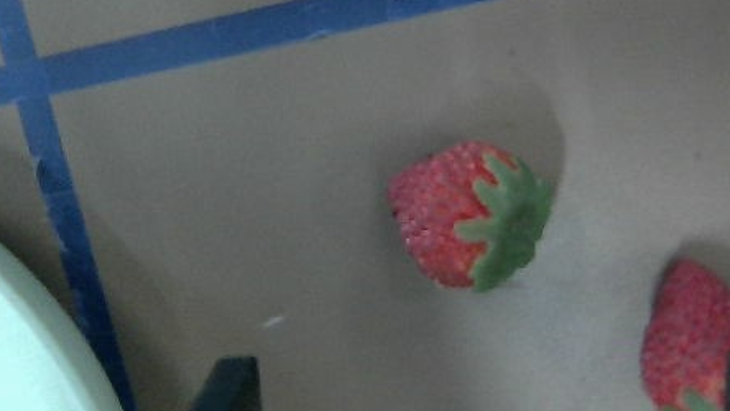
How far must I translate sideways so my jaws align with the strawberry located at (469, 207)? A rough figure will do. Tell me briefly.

Laterally, the strawberry located at (469, 207) lies away from the gripper tips by 4 mm left.

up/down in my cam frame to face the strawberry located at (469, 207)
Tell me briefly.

In the gripper's camera frame, the direction toward the strawberry located at (469, 207) is up.

